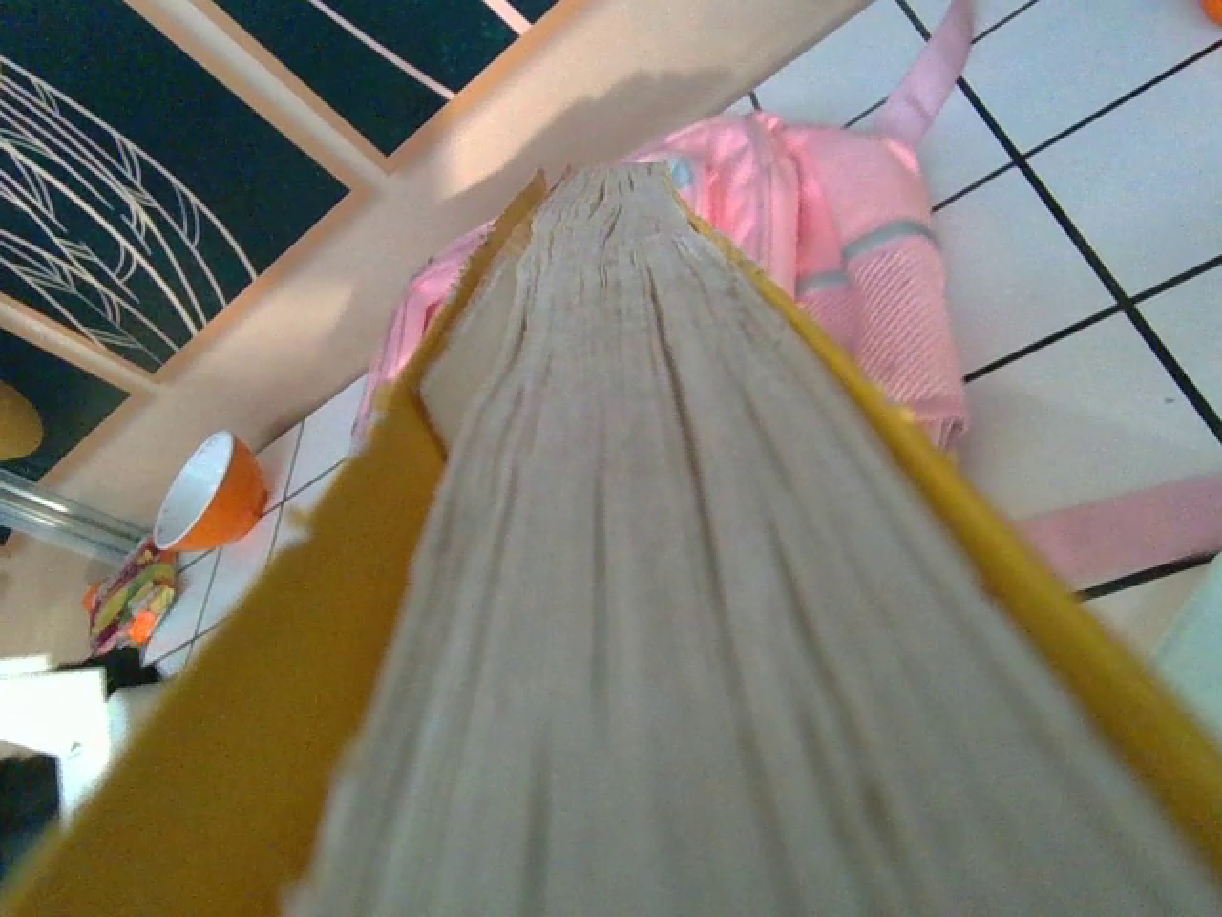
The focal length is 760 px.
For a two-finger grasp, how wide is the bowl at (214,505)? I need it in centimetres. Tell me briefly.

Looks like 10.1 cm.

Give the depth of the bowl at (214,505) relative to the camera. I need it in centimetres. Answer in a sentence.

That's 63.7 cm.

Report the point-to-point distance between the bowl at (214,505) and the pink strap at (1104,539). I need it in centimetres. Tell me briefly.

~63.4 cm

